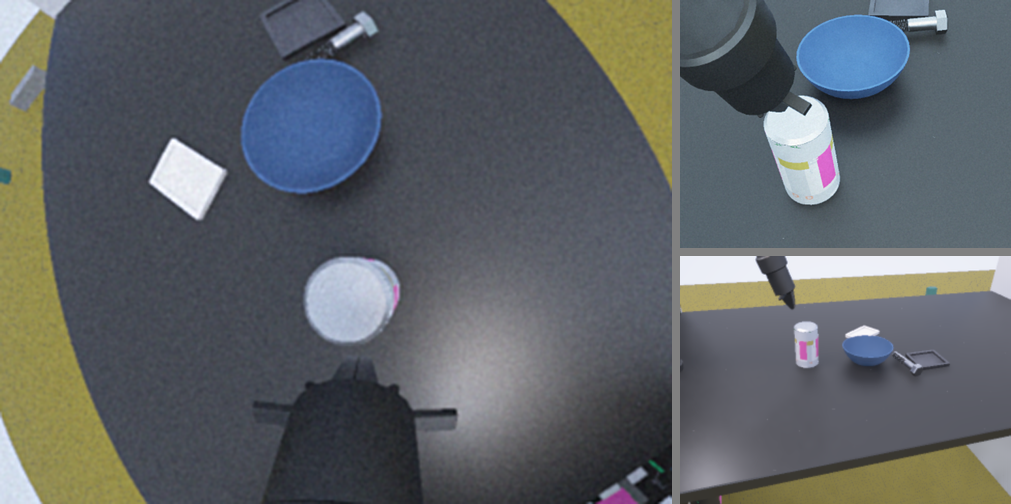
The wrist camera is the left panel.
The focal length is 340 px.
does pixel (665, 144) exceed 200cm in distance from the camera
no
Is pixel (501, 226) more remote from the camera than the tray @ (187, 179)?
no
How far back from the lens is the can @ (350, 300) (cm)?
24.4cm from the camera.
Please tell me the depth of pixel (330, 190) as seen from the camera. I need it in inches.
Pixel (330, 190) sits about 14.9in away.
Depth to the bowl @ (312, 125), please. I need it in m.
The depth is 0.382m.
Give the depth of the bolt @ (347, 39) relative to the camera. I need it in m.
Approximately 0.358m.
